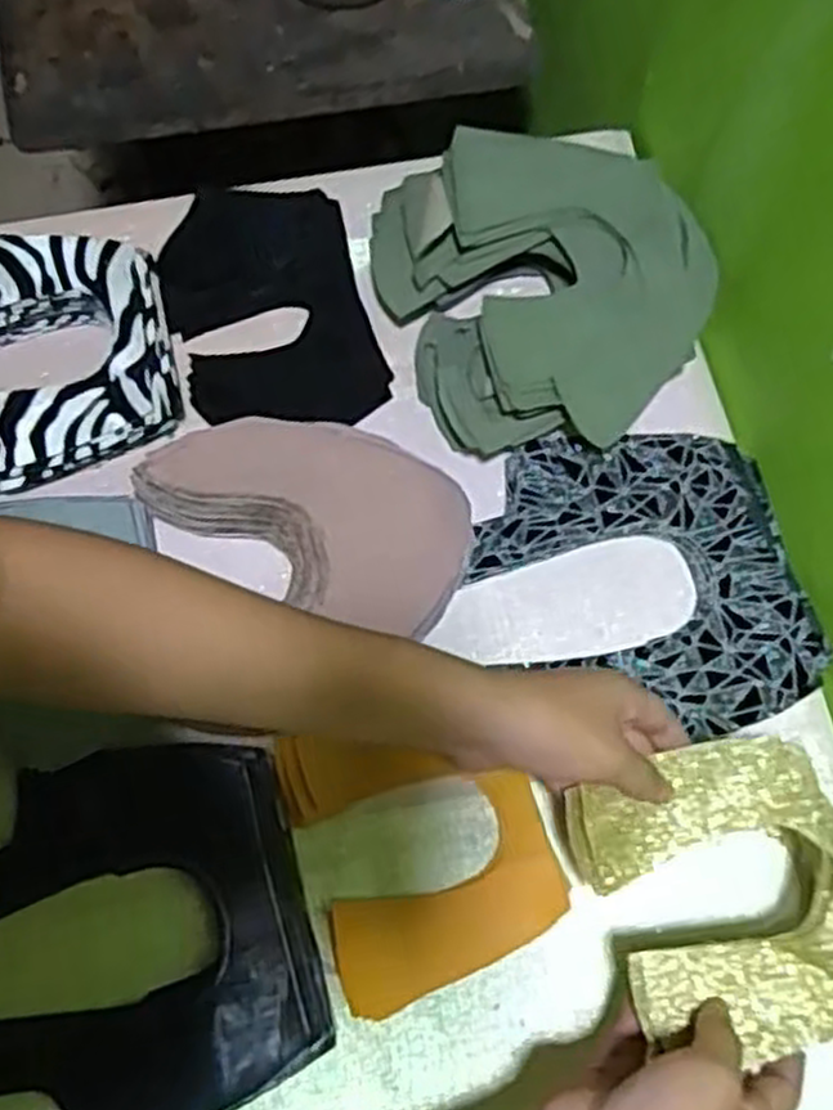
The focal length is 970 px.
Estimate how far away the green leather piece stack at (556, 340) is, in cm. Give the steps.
Edge pixels: (373, 288), (717, 288)
Real span ≈ 21.0 cm
Span in pixels = 717 - 373 = 344 px
Depth = focal length · real span / span in pixels = 970 · 21.0 / 344 = 59.2 cm
